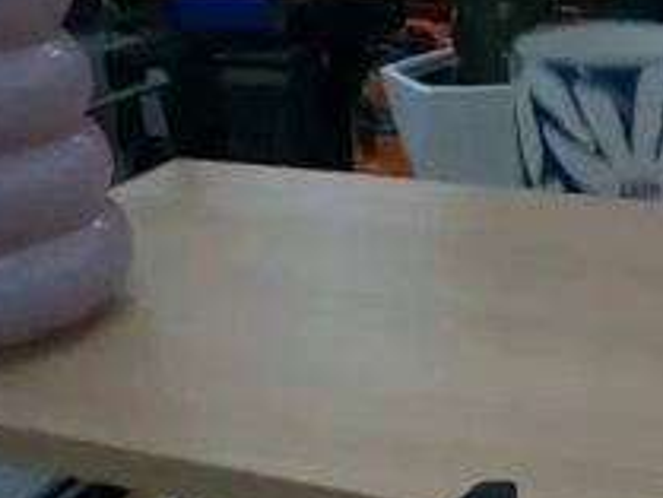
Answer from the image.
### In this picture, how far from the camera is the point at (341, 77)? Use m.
approx. 3.085 metres

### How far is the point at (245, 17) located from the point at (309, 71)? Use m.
approx. 0.329 metres

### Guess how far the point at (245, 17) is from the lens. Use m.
approx. 3.223 metres

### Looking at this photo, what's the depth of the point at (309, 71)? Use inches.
approx. 118.6 inches

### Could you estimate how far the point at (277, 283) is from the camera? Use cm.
approx. 32.7 centimetres

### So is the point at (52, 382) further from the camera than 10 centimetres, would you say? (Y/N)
Y

